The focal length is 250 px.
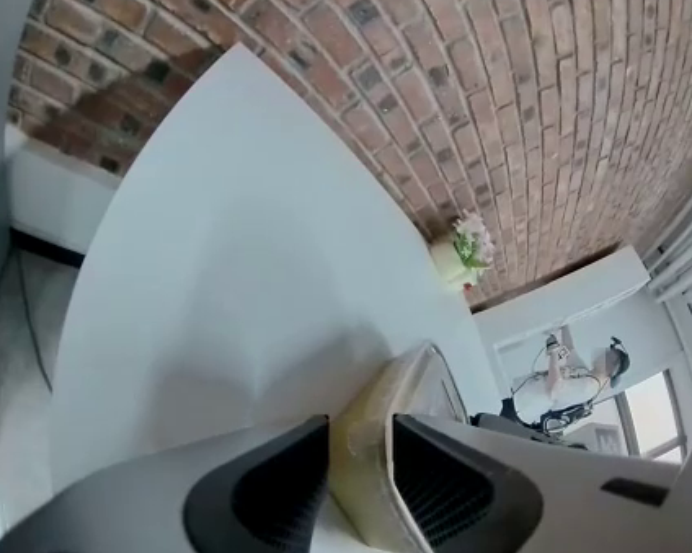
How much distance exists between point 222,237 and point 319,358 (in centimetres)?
9.8

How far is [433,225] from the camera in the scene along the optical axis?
0.726 metres

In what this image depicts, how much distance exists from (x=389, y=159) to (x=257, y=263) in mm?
454

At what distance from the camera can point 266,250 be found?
0.168 meters

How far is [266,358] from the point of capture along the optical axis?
0.419 feet

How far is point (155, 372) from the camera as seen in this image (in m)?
0.078

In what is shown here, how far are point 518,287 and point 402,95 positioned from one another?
1.427 metres

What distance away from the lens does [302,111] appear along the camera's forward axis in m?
0.337

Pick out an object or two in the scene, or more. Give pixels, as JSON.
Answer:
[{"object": "container", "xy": [395, 400]}]

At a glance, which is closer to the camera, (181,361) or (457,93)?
(181,361)

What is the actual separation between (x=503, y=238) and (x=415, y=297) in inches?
26.50

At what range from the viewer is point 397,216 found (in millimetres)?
551

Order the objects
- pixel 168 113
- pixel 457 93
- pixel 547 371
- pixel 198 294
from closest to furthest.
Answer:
pixel 198 294, pixel 168 113, pixel 457 93, pixel 547 371

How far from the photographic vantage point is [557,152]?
1.641ft

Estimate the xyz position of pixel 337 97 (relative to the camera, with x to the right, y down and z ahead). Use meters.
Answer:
(-0.021, -0.311, 0.379)

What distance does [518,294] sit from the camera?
132.3 centimetres

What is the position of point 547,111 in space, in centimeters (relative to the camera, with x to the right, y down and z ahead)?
(44.6, -39.2, 40.2)

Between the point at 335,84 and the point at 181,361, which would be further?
the point at 335,84
